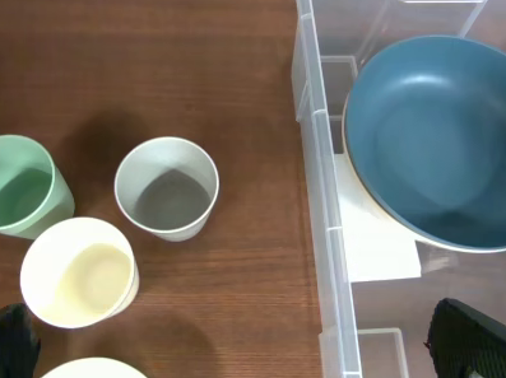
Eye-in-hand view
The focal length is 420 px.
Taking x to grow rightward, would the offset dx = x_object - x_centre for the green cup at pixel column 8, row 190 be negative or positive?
negative
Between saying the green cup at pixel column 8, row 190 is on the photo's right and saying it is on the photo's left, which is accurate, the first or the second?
the second
